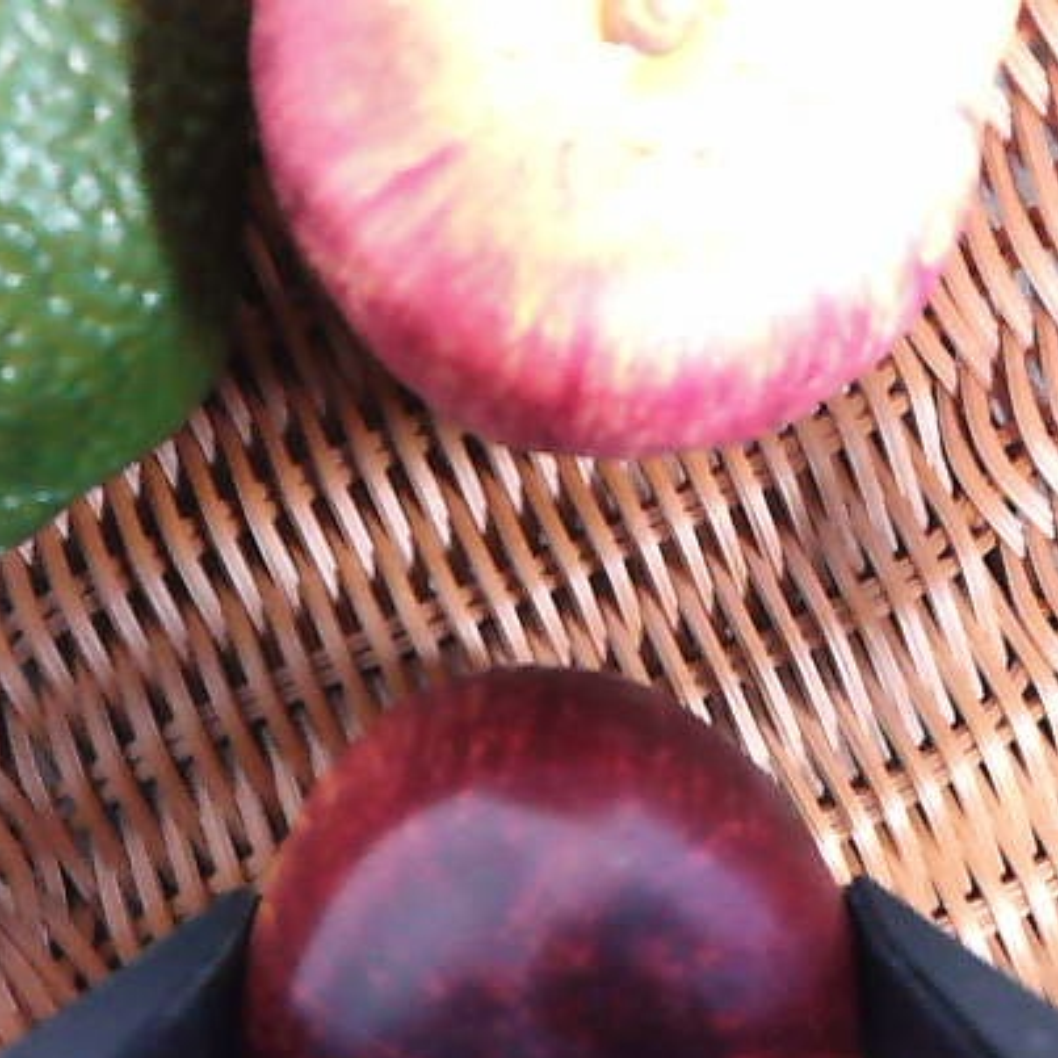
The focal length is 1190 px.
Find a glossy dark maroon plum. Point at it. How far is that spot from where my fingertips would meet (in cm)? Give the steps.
Where the fingertips would meet: pixel (565, 918), depth: about 12.3 cm
Glossy dark maroon plum: pixel (550, 1017), depth: about 9.5 cm
Forward = object depth - fingertip depth = 9.5 - 12.3 = -2.8 cm
Right of the fingertips: about -0.1 cm
Down from the fingertips: about 0.1 cm
Distance = sqrt(forward^2 + right^2 + down^2) = sqrt((-2.8)^2 + (-0.1)^2 + 0.1^2) = 2.8 cm
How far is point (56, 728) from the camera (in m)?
0.16
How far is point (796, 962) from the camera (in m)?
0.10
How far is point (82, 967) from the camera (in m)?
0.15
